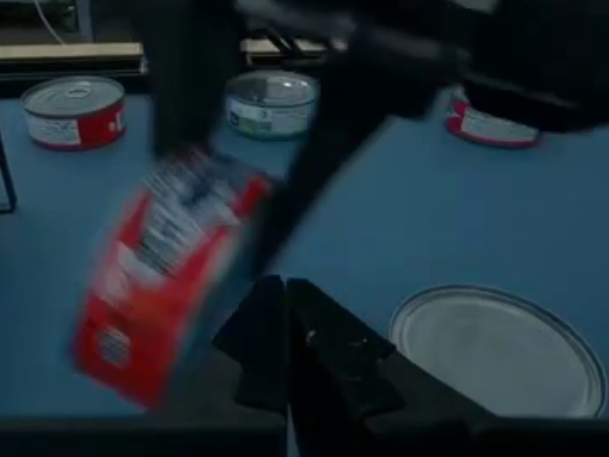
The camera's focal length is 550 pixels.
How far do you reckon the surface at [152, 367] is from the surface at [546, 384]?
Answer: approximately 169 mm
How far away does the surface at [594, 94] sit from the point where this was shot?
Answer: approximately 138 mm
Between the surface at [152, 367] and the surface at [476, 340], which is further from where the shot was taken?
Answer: the surface at [476, 340]
